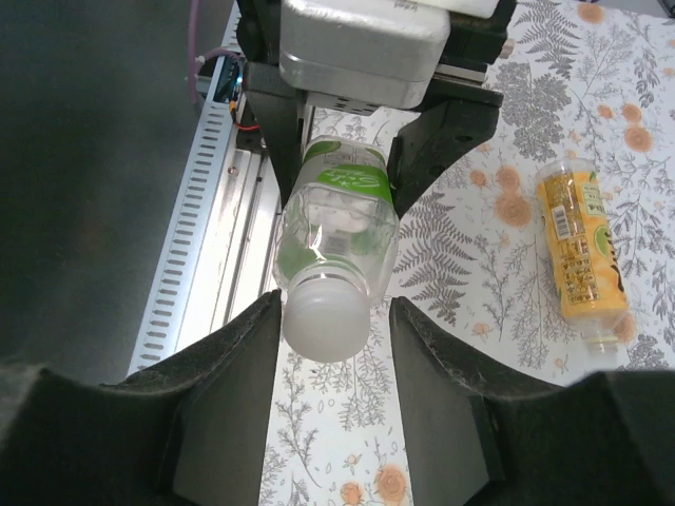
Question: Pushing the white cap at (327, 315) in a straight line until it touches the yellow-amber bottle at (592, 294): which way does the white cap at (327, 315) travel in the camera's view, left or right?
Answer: right

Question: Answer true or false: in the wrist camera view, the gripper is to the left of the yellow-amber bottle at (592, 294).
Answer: true

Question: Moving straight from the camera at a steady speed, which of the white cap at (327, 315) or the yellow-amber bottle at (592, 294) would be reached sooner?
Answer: the white cap

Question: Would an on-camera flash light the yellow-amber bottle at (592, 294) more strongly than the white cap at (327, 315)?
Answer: no

